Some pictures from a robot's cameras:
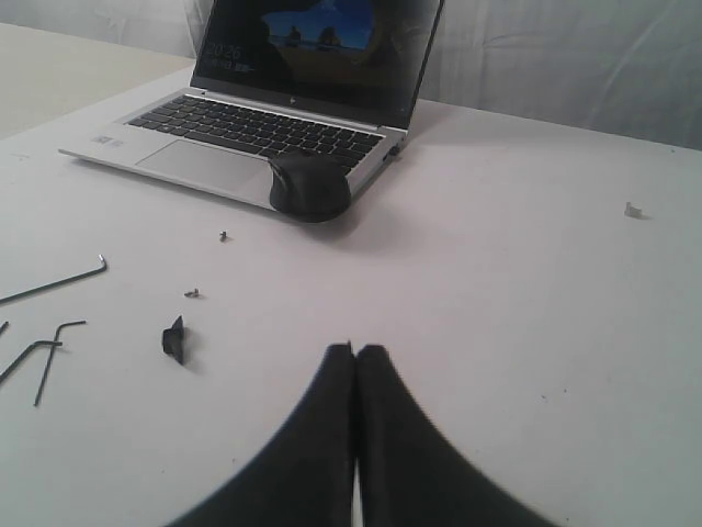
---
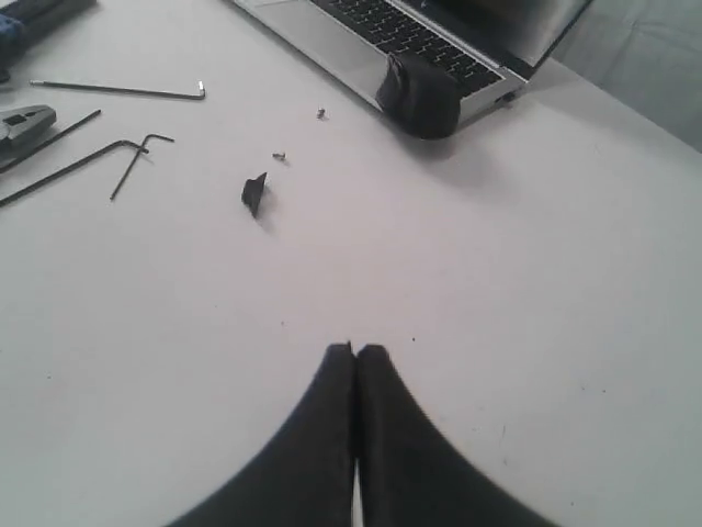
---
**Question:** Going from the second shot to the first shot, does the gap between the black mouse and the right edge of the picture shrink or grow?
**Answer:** Grow.

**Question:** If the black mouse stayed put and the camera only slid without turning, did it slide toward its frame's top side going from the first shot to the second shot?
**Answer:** No.

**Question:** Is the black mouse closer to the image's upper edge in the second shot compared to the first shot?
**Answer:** Yes.

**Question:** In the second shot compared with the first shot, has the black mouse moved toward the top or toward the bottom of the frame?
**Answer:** Toward the top.

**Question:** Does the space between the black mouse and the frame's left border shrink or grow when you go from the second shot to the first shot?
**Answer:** Shrink.

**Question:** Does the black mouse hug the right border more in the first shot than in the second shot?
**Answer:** No.

